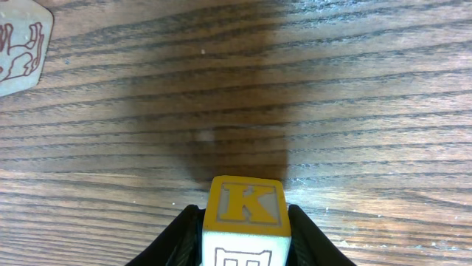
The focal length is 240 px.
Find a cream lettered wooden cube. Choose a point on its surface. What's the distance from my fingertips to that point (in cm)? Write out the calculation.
Where the fingertips would meet: pixel (234, 218), depth: about 9.5 cm
Cream lettered wooden cube: pixel (246, 224), depth: about 7.6 cm
Ahead = object depth - fingertip depth = 7.6 - 9.5 = -1.9 cm
Right of the fingertips: about 0.4 cm
Down from the fingertips: about -0.5 cm
Straight-line distance = sqrt(ahead^2 + right^2 + down^2) = sqrt((-1.9)^2 + 0.4^2 + (-0.5)^2) = 2.0 cm
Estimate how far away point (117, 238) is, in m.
0.125
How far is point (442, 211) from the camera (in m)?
0.106
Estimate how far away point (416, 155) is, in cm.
9.5
